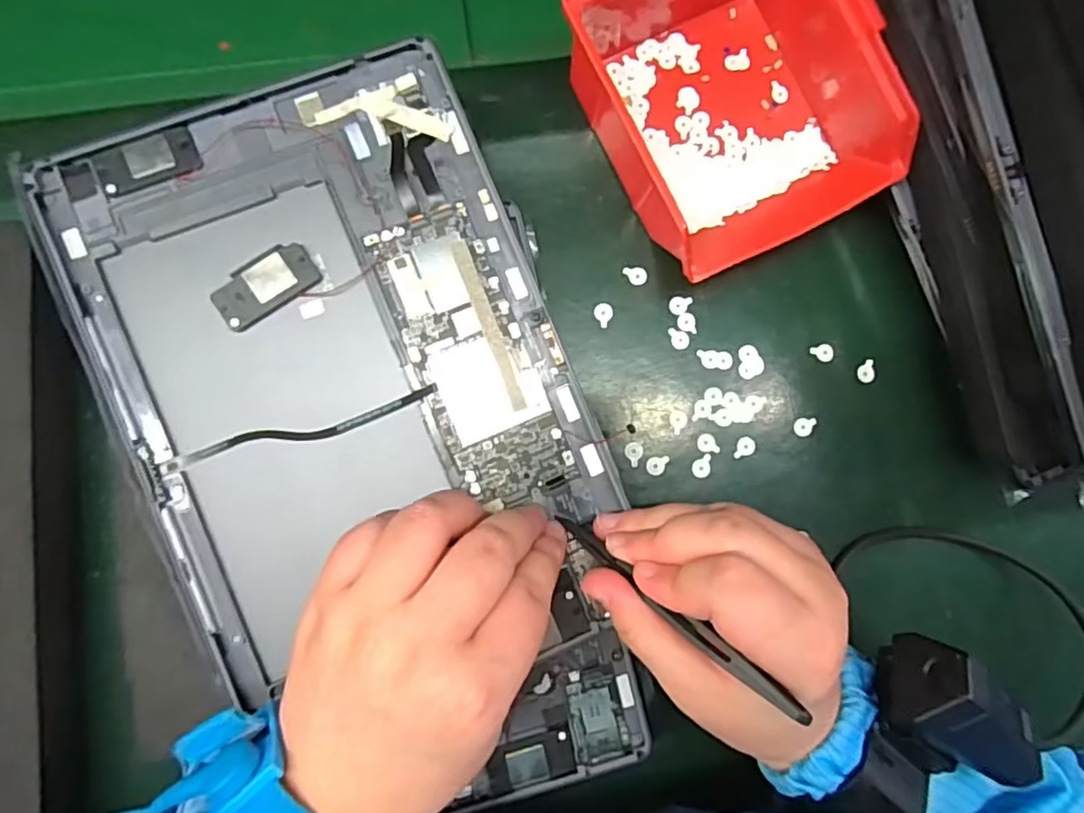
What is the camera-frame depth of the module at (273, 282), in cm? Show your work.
Edges: (218, 314), (310, 255)
Real span parallel to the image plane ≈ 4.4 cm
Span in the image = √((310 − 218)² + (314 − 255)²) = 109 px
Focal length ≈ 640 px
Distance = focal length × real span / span in the image = 640 × 4.4 / 109 = 25.8 cm
